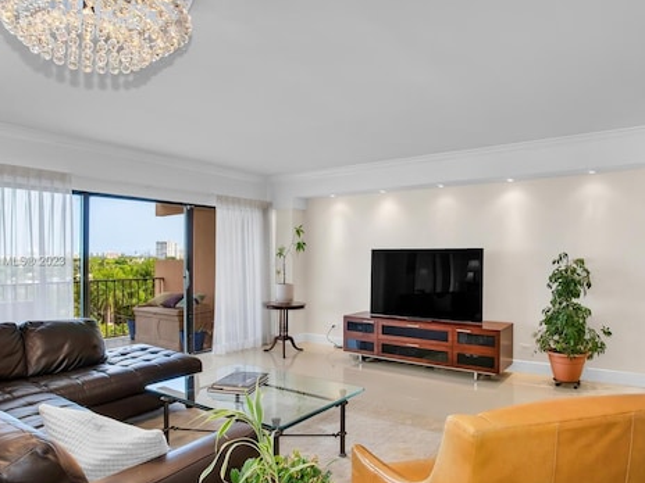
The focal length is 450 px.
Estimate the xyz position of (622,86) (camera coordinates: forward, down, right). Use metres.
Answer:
(3.39, -1.15, 2.23)

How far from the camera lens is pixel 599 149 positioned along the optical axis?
4.60 meters

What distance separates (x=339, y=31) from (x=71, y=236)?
12.1 ft

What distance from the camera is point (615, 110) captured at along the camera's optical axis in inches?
154

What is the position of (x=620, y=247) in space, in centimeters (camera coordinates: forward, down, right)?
(476, 7, 318)

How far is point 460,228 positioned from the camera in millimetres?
5837

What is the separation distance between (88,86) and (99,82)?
0.12m

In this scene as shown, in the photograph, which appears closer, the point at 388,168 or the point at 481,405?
the point at 481,405

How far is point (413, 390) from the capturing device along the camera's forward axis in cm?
463

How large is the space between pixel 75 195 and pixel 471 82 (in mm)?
4260

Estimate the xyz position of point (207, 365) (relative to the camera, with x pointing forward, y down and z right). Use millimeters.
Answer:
(5691, 1571, -1439)

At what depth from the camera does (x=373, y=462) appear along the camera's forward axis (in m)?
1.70

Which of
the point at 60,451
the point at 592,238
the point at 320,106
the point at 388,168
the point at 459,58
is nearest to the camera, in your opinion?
the point at 60,451

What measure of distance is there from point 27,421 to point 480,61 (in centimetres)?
353

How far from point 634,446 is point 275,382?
2571 mm

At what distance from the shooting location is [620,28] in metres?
2.57

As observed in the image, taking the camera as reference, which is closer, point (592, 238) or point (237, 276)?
point (592, 238)

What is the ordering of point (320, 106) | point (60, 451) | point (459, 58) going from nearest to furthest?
point (60, 451), point (459, 58), point (320, 106)

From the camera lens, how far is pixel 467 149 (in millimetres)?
5314

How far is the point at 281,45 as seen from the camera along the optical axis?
9.33ft

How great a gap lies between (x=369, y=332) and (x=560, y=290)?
2321 millimetres

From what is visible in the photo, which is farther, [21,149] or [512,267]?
[512,267]

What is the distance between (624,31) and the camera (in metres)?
2.60
